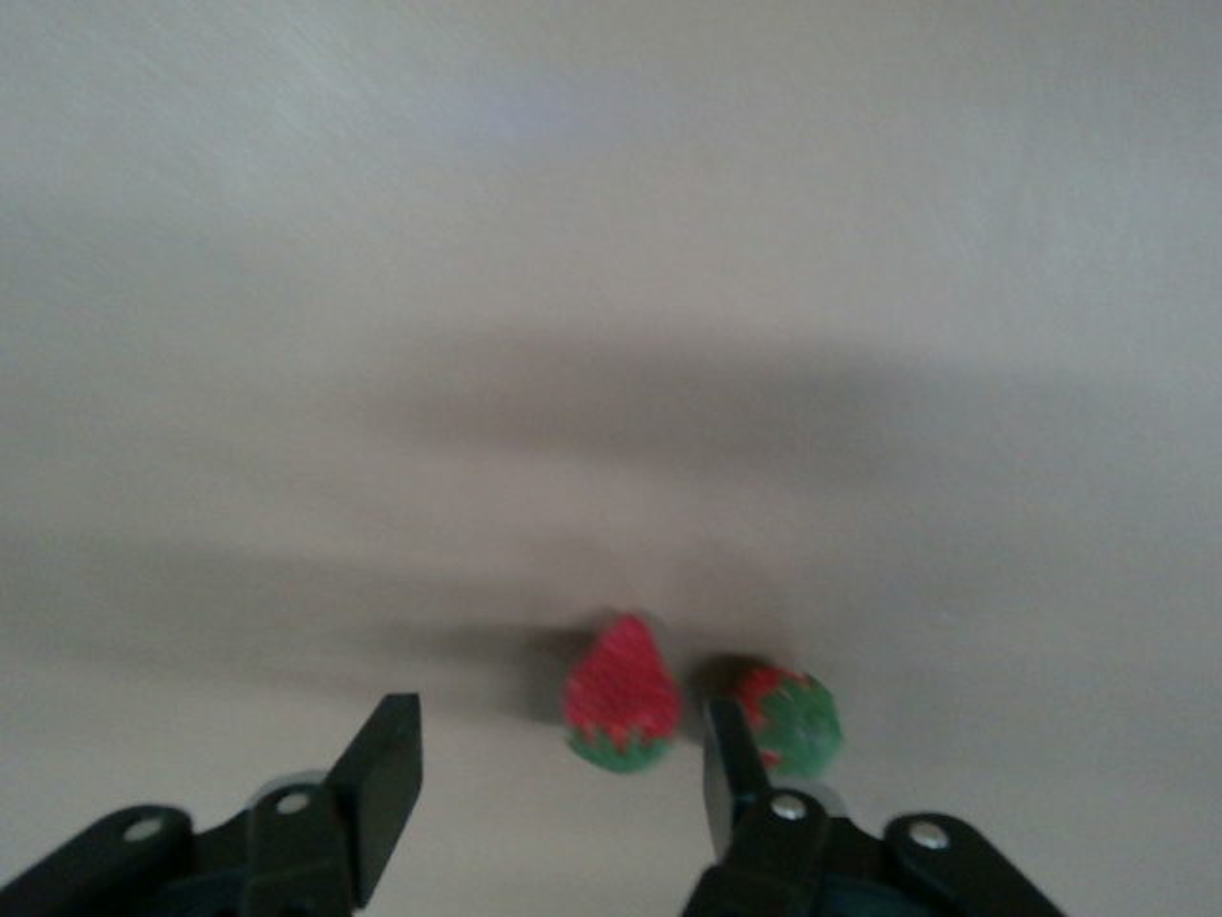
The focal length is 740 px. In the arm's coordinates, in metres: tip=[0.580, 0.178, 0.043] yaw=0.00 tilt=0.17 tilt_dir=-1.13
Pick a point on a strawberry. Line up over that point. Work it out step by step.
Strawberry: pixel (621, 696)
Where the gripper would land: (563, 628)
Gap right in the picture ≈ 0.015 m
Gap up in the picture ≈ -0.010 m
Picture right, in the arm's axes = (cos(yaw), sin(yaw)) = (cos(0.00), sin(0.00)) = (1.000, 0.000)
Picture up, in the arm's axes = (-sin(yaw), cos(yaw)) = (0.000, 1.000)
Move = gap right × picture right + gap up × picture up = 0.015 × (1.000, 0.000) + (-0.010) × (0.000, 1.000) = (0.015, -0.010) m
Goal = tip + move = (0.580, 0.178) + (0.015, -0.010) = (0.595, 0.168) m
Distance to move = √(0.015² + (-0.010)²) = 0.018 m
Lined up already (within 0.02 m)? 0.018 < 0.02, so yes
